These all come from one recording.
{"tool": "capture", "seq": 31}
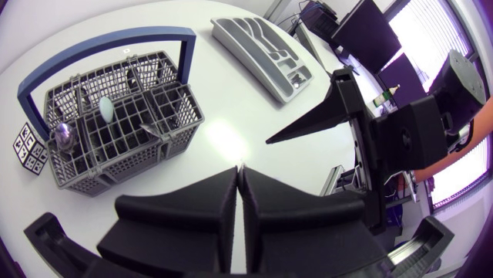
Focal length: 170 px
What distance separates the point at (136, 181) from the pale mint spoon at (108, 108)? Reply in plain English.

That's roughly 6.1 inches.

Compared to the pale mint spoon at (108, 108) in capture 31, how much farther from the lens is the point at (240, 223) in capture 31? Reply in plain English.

5.6 inches farther.

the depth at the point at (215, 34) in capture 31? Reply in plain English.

20.1 inches.

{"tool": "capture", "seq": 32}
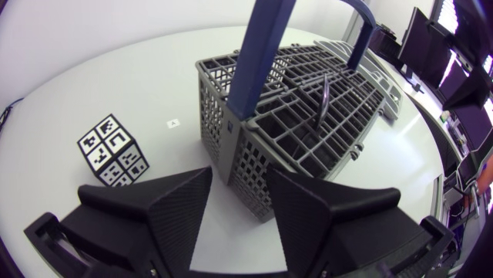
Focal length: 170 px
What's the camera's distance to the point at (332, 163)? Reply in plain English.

4.3 inches or so.

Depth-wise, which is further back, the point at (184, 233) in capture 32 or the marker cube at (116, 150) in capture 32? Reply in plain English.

The marker cube at (116, 150) in capture 32, by depth.

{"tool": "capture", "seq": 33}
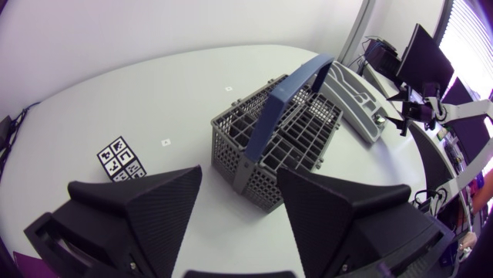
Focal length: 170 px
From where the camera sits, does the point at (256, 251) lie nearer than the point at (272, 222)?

Yes.

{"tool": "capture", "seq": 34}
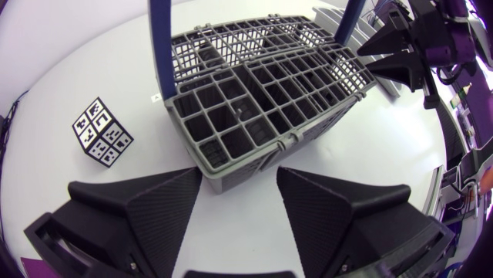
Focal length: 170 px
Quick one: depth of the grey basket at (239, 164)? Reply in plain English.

Its depth is about 4.0 inches.

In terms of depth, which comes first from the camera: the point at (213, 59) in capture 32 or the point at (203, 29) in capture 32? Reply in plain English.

Looks like the point at (213, 59) in capture 32.

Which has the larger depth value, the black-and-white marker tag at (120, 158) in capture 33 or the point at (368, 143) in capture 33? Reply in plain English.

The point at (368, 143) in capture 33 is further away.

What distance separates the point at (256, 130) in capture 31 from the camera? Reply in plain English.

It's 16.4 inches away.

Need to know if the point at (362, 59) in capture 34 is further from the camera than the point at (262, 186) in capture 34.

Yes.

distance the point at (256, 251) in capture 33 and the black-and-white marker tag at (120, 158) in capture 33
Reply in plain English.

That's roughly 10.4 inches.

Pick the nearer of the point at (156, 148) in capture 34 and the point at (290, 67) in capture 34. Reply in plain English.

The point at (290, 67) in capture 34 is nearer.

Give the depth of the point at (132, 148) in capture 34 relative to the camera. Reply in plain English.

Roughly 8.5 inches.

